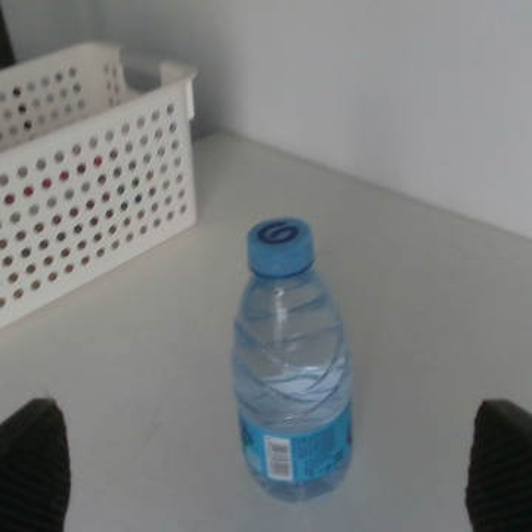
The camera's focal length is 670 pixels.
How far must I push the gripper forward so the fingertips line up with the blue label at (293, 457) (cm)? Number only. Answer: 21.0
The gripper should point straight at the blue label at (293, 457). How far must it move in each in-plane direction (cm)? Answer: right by 2.4; down by 15.8
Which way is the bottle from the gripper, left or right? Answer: right
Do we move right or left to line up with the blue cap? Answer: right
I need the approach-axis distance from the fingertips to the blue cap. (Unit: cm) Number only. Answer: 21.8
